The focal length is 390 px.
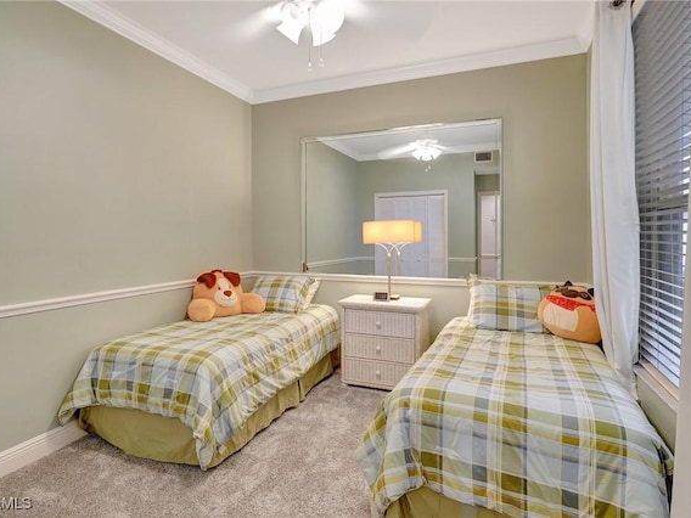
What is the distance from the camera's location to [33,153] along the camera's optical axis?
210cm

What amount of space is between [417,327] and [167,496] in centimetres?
188

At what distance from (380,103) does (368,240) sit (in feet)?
3.99

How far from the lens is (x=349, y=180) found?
365 centimetres

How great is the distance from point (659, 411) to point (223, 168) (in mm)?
3370

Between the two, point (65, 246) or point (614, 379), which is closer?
point (614, 379)

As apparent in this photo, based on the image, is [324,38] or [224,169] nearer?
[324,38]

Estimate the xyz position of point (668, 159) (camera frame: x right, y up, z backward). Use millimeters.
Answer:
(1356, 417, -1683)

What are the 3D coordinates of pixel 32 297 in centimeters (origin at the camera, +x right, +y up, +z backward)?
(-171, -21, -210)

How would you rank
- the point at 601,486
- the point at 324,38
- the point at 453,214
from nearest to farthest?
the point at 601,486 < the point at 324,38 < the point at 453,214

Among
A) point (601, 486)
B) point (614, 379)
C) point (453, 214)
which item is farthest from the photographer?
point (453, 214)

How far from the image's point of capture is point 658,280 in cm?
174

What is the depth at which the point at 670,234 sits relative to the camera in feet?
5.53

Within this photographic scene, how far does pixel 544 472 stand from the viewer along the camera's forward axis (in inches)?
53.1

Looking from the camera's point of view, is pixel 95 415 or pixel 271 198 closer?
pixel 95 415

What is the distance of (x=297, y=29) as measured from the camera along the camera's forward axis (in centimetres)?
244

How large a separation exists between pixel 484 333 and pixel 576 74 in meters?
2.02

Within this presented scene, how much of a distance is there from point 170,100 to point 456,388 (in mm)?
2843

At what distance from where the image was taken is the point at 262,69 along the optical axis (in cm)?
332

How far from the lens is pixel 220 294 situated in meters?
3.09

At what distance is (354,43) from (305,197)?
4.61ft

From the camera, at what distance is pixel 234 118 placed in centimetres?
366

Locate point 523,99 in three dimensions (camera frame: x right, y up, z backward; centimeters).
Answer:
(136, 122, -303)
